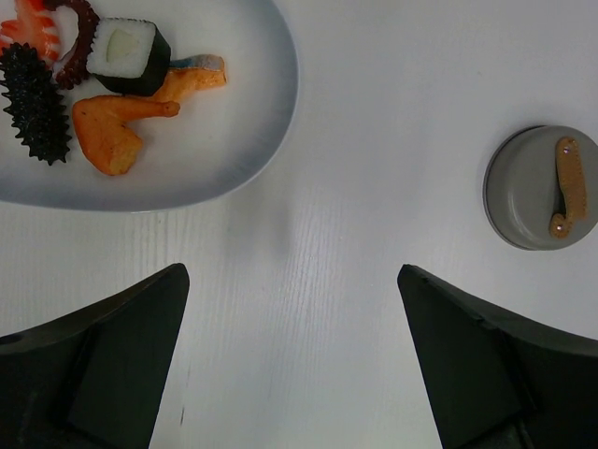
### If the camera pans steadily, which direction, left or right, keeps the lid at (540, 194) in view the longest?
Right

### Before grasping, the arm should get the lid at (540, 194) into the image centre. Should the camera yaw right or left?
Right

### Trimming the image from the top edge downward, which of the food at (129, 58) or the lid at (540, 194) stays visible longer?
The lid

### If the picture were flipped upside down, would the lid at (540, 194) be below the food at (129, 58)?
No

